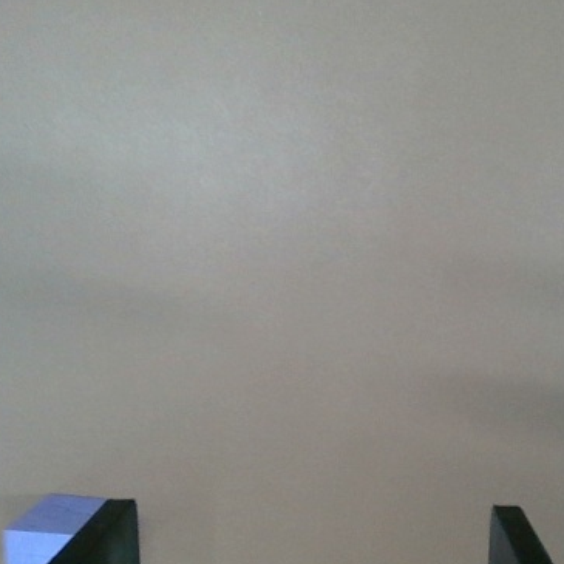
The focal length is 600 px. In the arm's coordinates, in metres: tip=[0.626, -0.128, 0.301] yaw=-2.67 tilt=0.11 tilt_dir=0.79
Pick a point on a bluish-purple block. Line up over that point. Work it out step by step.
Bluish-purple block: at (40, 533)
Spot straight below the gripper: (381, 340)
Error right in the picture ≈ -0.265 m
Error up in the picture ≈ -0.145 m
Picture right, in the arm's axes = (cos(yaw), sin(yaw)) = (cos(-2.67), sin(-2.67)) = (-0.891, -0.454)
Picture up, in the arm's axes = (-sin(yaw), cos(yaw)) = (0.454, -0.891)
Move = error right * picture right + error up * picture up = -0.265 * (-0.891, -0.454) + (-0.145) * (0.454, -0.891) = (0.170, 0.250) m
Target = tip + move = (0.626, -0.128) + (0.170, 0.250) = (0.796, 0.122) m
Distance to move = sqrt(0.170^2 + 0.250^2) = 0.302 m
Lined up before the move (within 0.02 m)? 0.302 >= 0.02, so no
